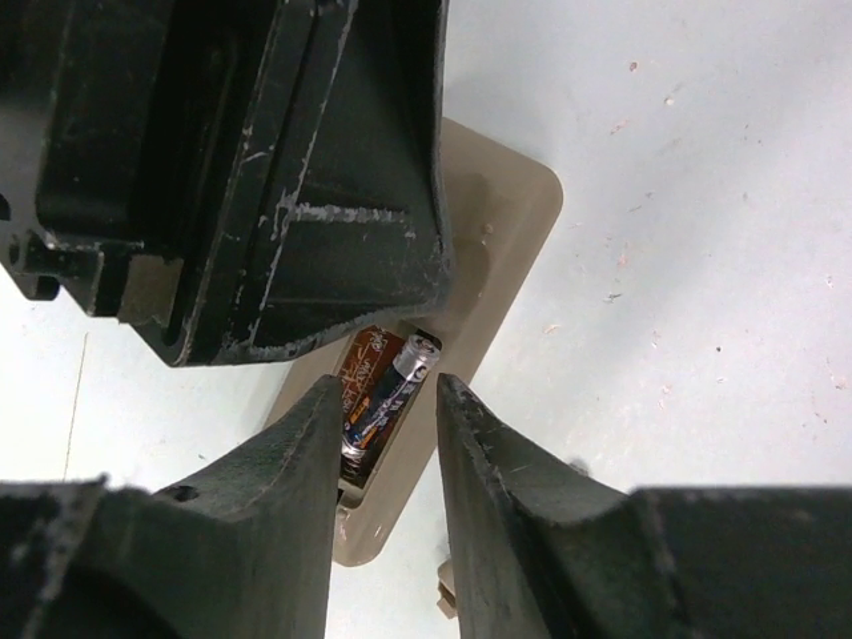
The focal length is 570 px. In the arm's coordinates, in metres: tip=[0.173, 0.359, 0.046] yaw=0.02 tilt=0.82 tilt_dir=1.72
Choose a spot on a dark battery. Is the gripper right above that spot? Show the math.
Dark battery: at (380, 406)
Spot straight below the gripper: (394, 380)
Offset right in the picture ≈ -0.004 m
Offset up in the picture ≈ -0.008 m
Picture right, in the arm's axes = (cos(yaw), sin(yaw)) = (cos(0.02), sin(0.02)) = (1.000, 0.020)
Picture up, in the arm's axes = (-sin(yaw), cos(yaw)) = (-0.020, 1.000)
Move = offset right × picture right + offset up × picture up = -0.004 × (1.000, 0.020) + (-0.008) × (-0.020, 1.000) = (-0.004, -0.008) m
Goal = tip + move = (0.173, 0.359) + (-0.004, -0.008) = (0.169, 0.351) m
Length of the move = √((-0.004)² + (-0.008)²) = 0.009 m
Lined up (within 0.02 m)? 0.009 < 0.02, so yes
